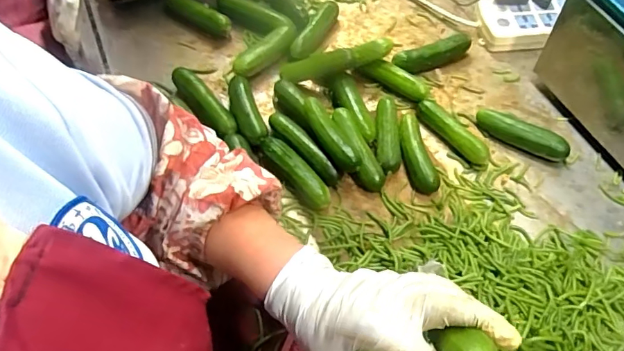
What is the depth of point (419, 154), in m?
0.598
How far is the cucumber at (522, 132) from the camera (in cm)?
63.8
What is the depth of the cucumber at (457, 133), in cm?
62.6
